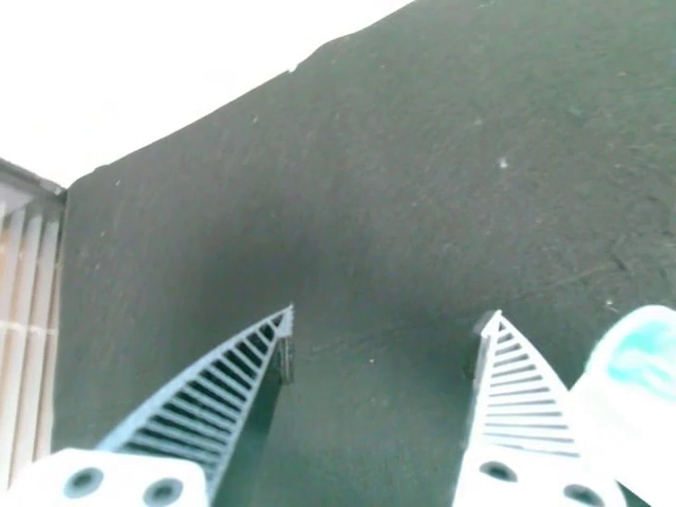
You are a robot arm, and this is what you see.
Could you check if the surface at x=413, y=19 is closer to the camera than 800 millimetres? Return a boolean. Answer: True
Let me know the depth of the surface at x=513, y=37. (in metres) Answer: 0.388 metres.
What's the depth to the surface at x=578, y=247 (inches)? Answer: 12.9 inches.
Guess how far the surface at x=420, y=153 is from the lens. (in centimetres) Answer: 39.5 centimetres.
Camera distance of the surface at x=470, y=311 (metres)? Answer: 0.345 metres.
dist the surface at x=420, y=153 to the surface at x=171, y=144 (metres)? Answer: 0.281 metres.
